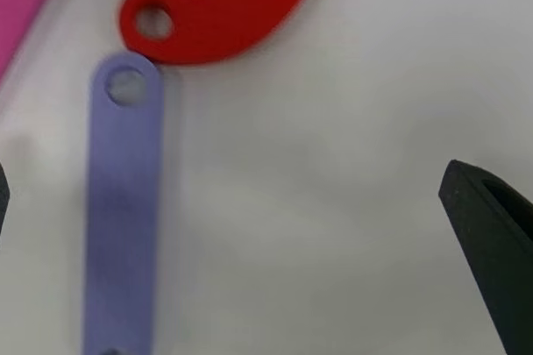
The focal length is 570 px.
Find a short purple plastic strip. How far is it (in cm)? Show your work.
Pixel: (127, 90)
Edges: (87, 223), (157, 226)
Apparent span = √((157 − 87)² + (226 − 223)²) = 70 px
Actual span ≈ 1.8 cm
Depth = focal length × actual span ÷ apparent span = 570 × 1.8 ÷ 70 = 14.7 cm
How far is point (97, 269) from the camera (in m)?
0.14
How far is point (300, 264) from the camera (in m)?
0.15
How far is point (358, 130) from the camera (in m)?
0.15
